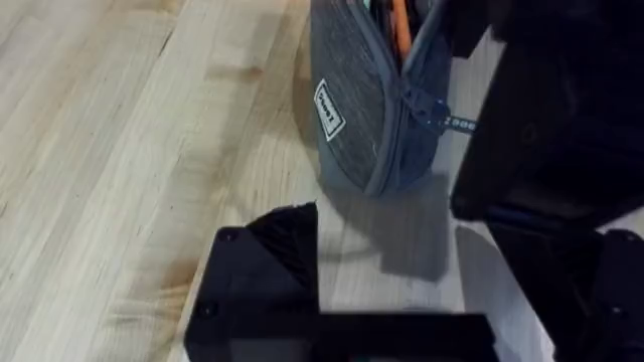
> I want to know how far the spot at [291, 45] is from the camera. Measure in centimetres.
roughly 31.7 centimetres
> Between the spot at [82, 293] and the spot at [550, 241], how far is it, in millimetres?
roughly 261 millimetres
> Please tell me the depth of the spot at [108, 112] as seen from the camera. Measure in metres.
roughly 0.289 metres
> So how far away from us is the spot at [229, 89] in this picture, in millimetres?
roughly 298 millimetres
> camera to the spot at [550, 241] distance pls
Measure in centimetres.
roughly 12.9 centimetres
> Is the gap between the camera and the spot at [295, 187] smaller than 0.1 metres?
no
